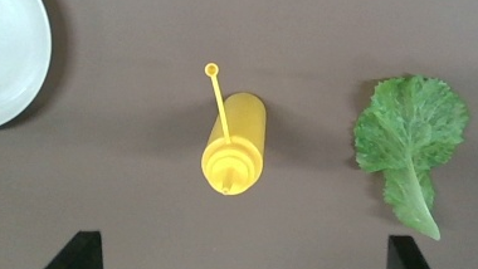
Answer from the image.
How much reach is still needed along the approach axis to get level with the yellow squeeze bottle (mm)? A rough figure will do. Reply in plain English. Answer: 205 mm or so.
Is the yellow squeeze bottle left or right of the robot hand? Reply in plain English. Answer: Left for the yellow squeeze bottle.
how far to the green lettuce leaf seen at (408, 132) from the fingertips
Use mm. A rough figure will do. Reply in plain English. Answer: Around 366 mm to the green lettuce leaf seen at (408, 132).
